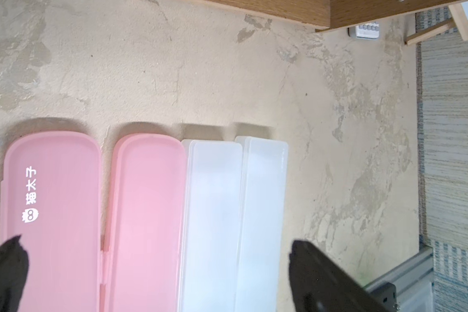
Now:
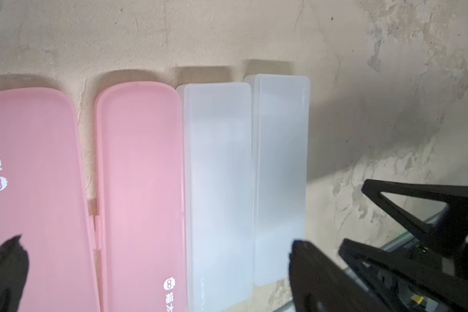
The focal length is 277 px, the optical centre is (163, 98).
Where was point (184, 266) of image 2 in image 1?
[175, 306]
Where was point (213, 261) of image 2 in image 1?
[199, 303]
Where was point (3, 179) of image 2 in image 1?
[35, 211]
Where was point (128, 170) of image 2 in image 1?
[137, 211]
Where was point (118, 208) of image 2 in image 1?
[125, 245]
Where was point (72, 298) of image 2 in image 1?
out of view
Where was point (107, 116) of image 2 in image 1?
[126, 161]
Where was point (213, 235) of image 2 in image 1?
[201, 278]
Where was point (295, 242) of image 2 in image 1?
on the gripper
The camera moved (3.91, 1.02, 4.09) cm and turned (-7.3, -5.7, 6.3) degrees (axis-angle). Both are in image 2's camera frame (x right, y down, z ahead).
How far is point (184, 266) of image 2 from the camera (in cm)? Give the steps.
In image 1: (175, 306)
Lens distortion: small, but non-square pixels can throw off triangulation
Depth by eye: about 24.7 cm
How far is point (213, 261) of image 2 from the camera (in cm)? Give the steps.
In image 1: (199, 303)
Lens distortion: small, but non-square pixels can throw off triangulation
Depth by eye: about 26.0 cm
